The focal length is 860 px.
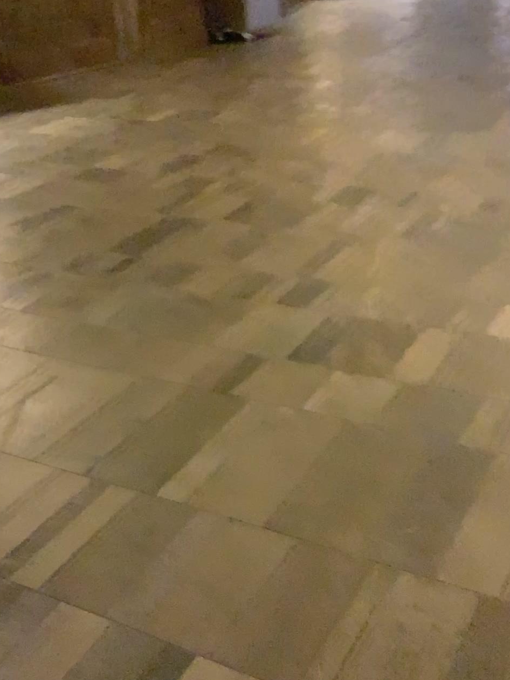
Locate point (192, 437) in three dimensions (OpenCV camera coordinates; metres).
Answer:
(-0.20, 0.31, 2.72)

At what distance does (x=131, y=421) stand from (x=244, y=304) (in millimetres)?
984

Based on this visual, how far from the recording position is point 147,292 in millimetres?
3812

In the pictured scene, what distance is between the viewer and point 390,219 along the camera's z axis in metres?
4.39

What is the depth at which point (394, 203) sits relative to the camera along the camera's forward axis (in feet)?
15.0

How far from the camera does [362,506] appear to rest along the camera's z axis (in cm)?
236

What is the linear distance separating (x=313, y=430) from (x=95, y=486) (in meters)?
0.71

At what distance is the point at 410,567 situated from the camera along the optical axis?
2.14 m

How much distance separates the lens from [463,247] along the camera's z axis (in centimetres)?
402

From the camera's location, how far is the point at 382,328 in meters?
3.36

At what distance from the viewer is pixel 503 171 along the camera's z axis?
4.83m

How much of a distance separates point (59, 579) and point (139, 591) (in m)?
0.22

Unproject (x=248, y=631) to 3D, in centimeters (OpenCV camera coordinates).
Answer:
(-1, 67, 196)

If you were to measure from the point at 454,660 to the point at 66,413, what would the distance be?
156 centimetres

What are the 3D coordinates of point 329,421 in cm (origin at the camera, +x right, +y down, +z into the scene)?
(24, 26, 278)

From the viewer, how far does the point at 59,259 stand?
14.0 ft
